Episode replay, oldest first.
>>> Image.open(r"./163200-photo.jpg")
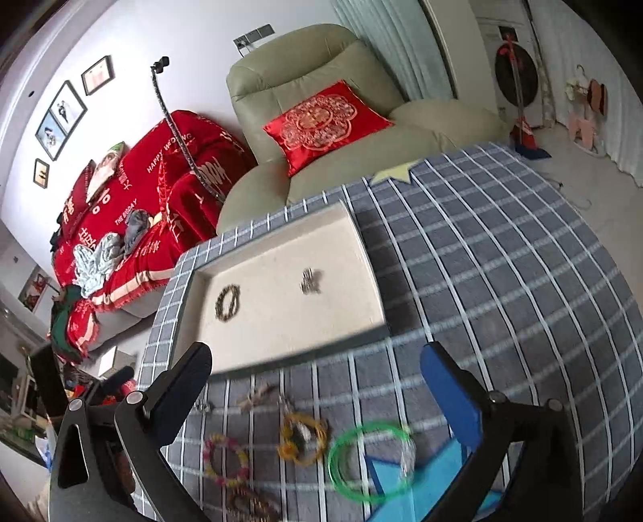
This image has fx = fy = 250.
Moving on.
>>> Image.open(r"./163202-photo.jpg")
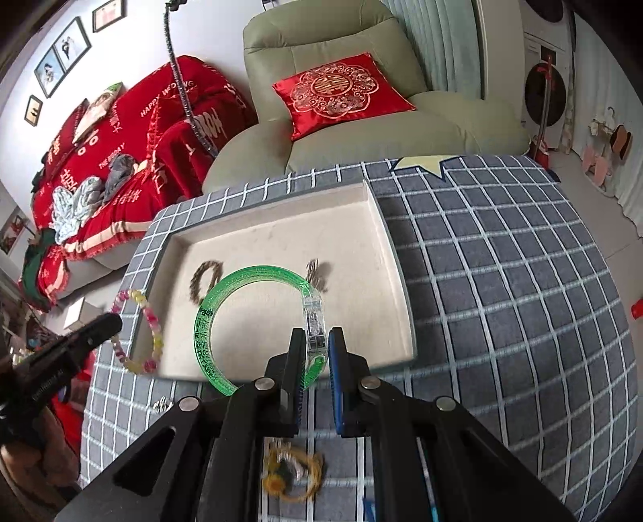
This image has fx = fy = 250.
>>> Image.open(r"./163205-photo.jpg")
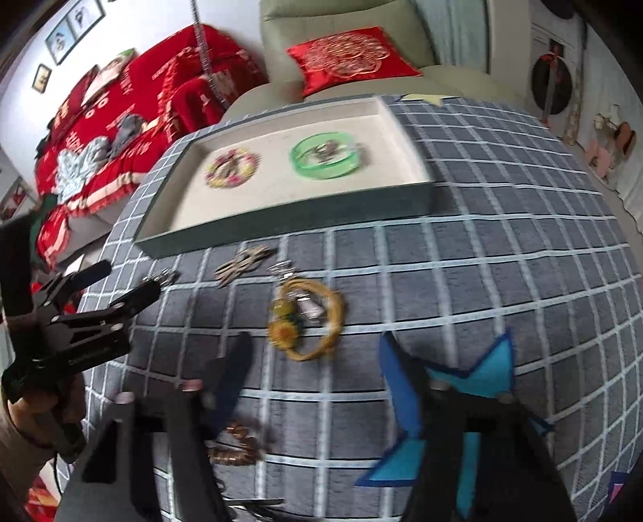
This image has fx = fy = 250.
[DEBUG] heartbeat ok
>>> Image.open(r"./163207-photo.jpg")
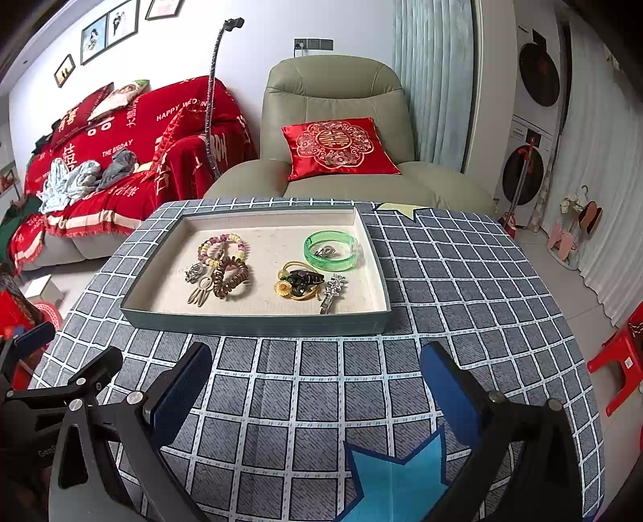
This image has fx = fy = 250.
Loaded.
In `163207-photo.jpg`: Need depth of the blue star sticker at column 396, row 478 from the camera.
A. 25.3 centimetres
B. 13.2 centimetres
B
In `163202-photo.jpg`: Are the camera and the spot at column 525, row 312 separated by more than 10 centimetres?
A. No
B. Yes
B
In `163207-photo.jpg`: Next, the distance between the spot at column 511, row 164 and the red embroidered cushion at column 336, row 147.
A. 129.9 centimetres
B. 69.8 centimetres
A
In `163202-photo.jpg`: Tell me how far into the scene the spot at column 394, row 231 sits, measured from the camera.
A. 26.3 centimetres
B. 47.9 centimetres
A
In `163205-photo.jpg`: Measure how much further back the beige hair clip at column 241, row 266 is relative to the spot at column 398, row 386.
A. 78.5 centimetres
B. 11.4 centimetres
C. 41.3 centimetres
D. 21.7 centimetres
B
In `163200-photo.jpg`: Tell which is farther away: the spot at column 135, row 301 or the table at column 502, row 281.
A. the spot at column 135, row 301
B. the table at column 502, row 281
A
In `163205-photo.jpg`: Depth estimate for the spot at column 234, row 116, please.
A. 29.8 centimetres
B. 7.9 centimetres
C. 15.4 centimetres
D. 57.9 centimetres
D
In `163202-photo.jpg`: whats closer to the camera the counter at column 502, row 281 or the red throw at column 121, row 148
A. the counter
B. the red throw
A
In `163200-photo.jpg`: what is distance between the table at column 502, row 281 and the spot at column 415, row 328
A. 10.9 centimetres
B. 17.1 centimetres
A
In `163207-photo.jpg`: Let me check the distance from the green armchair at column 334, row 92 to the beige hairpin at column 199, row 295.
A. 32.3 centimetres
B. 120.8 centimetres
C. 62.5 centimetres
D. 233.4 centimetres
B
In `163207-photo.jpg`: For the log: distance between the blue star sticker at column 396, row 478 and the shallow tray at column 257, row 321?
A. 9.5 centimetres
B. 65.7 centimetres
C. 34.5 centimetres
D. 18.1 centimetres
D
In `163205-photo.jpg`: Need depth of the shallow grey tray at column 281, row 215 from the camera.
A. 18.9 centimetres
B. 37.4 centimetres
A
